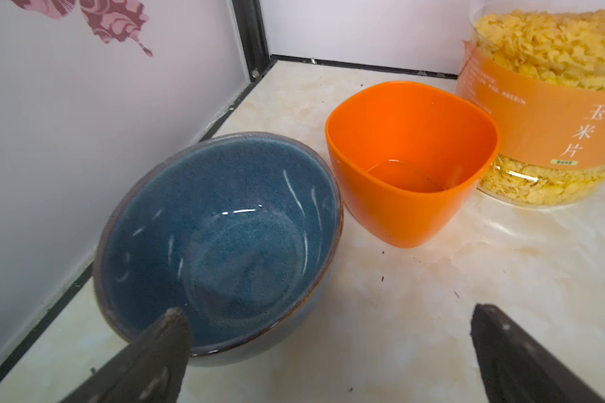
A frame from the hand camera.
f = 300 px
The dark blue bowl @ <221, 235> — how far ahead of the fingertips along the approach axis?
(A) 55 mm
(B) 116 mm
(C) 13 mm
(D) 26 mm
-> B
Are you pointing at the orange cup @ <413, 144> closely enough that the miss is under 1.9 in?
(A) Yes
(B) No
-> B
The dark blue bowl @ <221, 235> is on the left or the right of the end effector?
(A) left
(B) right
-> A
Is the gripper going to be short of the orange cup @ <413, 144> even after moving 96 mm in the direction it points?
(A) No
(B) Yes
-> B
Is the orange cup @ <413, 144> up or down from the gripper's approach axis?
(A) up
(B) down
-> B
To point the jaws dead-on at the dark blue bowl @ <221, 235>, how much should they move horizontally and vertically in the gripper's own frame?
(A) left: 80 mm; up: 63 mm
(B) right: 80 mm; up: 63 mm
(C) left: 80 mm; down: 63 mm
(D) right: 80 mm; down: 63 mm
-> C
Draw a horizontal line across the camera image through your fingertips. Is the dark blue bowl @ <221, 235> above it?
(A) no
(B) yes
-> B
